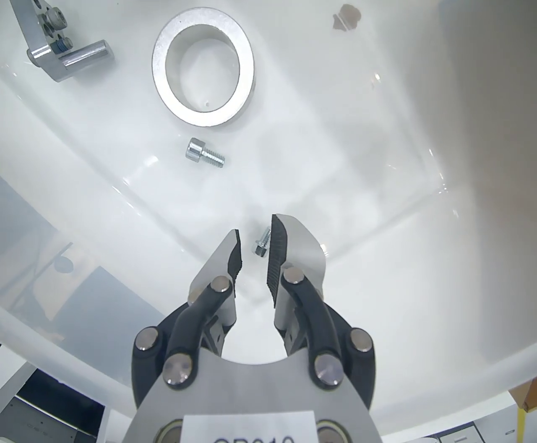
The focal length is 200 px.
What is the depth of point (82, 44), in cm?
10.8
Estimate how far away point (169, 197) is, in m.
0.15
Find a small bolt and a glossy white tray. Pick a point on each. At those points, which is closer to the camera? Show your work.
Small bolt: pixel (262, 243), depth: about 15.8 cm
Glossy white tray: pixel (377, 168), depth: about 12.9 cm
Compare the depths: 12.9 < 15.8
Answer: glossy white tray
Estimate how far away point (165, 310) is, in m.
0.19
